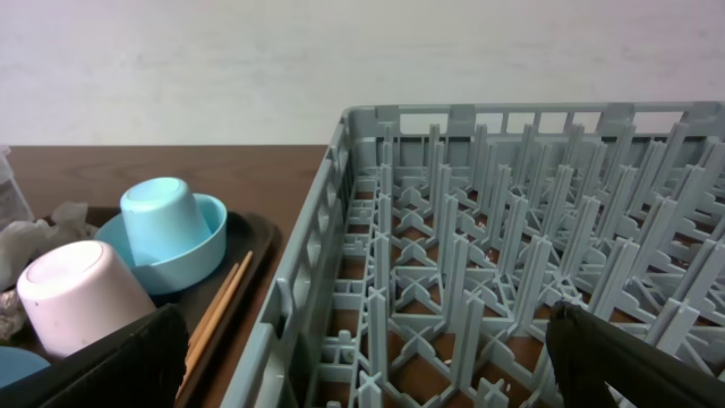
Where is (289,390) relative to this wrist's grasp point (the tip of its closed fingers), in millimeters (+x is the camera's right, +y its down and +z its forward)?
(-38, 68, 106)

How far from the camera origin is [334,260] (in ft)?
1.052

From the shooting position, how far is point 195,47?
0.543 meters

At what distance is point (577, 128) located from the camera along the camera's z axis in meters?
0.409

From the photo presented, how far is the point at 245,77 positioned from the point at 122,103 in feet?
0.736

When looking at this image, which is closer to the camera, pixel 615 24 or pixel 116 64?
pixel 615 24

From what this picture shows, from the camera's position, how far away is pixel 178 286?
1.089 feet

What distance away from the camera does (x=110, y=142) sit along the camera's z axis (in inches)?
25.43

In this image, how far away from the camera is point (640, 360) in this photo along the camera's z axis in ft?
0.213

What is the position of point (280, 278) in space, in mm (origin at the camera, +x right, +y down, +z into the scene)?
(-45, 43, 208)

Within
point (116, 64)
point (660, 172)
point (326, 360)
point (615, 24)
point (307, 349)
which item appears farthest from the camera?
point (116, 64)

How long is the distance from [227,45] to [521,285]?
0.507 m

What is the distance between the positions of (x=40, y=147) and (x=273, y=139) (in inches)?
17.26

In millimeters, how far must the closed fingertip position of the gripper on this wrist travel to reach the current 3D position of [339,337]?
189

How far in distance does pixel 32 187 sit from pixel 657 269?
779 mm

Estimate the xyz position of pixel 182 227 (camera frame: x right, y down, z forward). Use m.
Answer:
(-0.153, 0.021, 0.317)

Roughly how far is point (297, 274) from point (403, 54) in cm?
39.6

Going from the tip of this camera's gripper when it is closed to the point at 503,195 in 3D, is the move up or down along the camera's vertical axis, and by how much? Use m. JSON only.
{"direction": "up", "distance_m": 0.041}

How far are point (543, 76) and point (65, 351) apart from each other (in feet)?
1.960

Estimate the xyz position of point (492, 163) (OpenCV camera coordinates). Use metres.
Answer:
(0.151, -0.044, 0.416)

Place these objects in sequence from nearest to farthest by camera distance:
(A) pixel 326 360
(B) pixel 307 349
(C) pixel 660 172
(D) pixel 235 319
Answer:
(B) pixel 307 349 < (A) pixel 326 360 < (D) pixel 235 319 < (C) pixel 660 172

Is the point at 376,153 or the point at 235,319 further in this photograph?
the point at 376,153

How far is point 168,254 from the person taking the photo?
0.320 meters

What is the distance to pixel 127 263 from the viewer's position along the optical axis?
338mm

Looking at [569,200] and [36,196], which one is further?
[36,196]

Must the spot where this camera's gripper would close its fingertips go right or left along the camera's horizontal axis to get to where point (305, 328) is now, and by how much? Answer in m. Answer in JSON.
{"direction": "left", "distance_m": 0.034}

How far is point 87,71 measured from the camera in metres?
0.582
